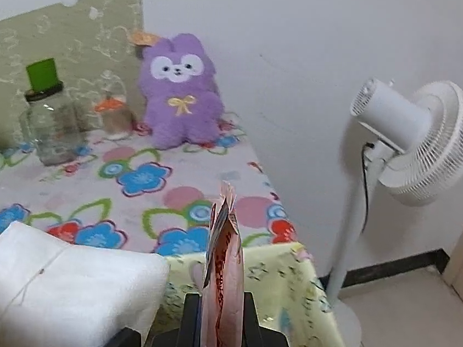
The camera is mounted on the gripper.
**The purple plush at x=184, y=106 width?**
125 mm

